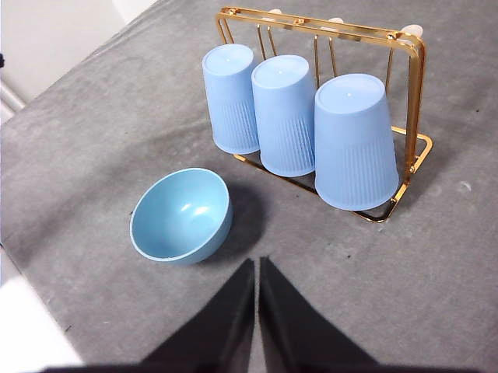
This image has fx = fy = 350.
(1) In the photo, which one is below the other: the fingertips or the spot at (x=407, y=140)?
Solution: the fingertips
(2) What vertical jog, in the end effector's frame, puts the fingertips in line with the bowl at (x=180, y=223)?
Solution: 5.1 inches down
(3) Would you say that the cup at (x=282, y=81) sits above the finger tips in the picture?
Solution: yes
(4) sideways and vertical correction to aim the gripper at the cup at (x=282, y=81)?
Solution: 1.0 inches to the right / 1.8 inches up
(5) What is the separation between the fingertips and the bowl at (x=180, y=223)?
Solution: 12.9 inches
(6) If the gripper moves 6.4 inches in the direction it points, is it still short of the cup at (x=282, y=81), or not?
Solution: yes
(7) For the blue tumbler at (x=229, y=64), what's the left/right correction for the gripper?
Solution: 1.1 inches to the left
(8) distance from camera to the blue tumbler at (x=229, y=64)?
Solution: 14.6 inches
